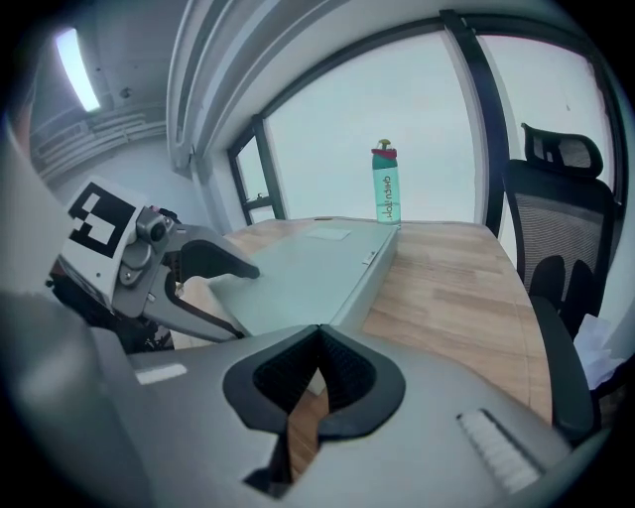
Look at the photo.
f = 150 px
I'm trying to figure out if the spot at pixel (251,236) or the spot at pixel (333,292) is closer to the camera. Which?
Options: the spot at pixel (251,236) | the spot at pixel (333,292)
the spot at pixel (333,292)
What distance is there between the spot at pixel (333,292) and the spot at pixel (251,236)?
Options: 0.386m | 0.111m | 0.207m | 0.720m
0.720m
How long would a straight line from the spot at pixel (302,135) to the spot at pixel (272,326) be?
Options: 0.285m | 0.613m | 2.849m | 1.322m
1.322m
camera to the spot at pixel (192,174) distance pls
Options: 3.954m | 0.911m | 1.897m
1.897m
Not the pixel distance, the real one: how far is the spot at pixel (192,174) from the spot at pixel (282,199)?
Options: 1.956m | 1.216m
1.956m
